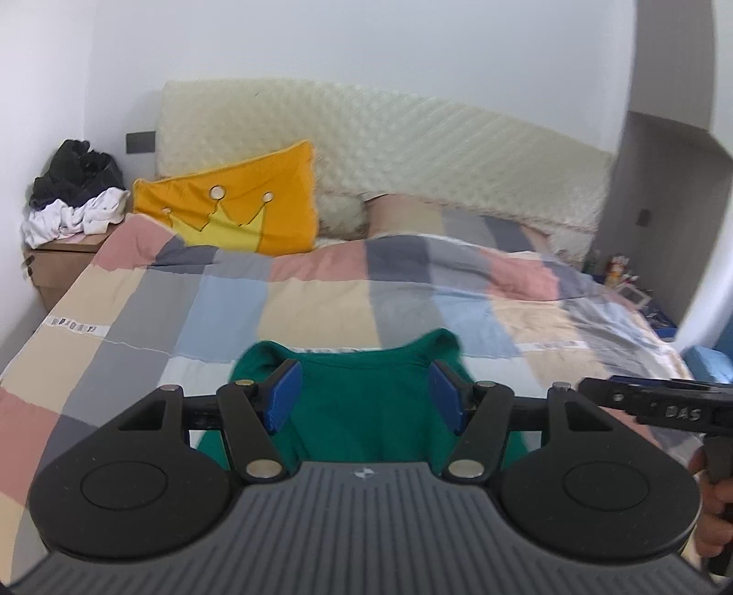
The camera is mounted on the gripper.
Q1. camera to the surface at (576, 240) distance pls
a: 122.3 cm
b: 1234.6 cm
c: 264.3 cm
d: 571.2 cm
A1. a: 122.3 cm

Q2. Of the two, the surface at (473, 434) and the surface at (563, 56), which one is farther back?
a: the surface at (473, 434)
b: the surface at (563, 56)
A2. b: the surface at (563, 56)

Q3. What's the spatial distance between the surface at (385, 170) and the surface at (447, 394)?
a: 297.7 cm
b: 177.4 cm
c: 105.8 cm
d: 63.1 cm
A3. c: 105.8 cm

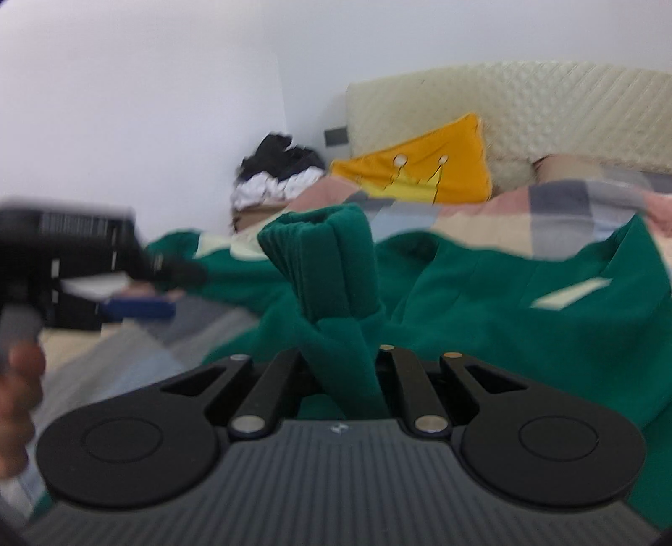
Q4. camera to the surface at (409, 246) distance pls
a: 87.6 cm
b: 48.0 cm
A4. b: 48.0 cm

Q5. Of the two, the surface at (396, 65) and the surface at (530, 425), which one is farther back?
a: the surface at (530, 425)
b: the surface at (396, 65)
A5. b: the surface at (396, 65)

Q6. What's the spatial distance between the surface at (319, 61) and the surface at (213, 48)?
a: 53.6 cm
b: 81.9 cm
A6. a: 53.6 cm

